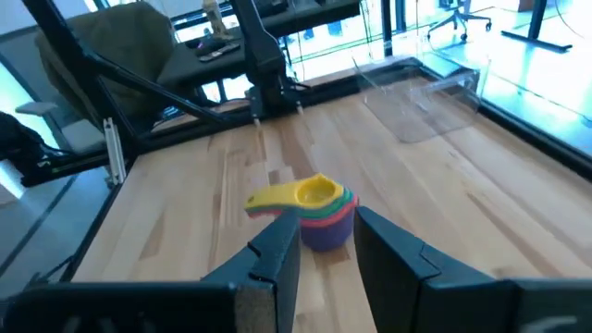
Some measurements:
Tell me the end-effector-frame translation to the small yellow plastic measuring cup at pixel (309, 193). Left 0.002 m / down 0.112 m / forward 0.254 m.
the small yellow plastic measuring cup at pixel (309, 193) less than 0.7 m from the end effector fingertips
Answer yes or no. Yes.
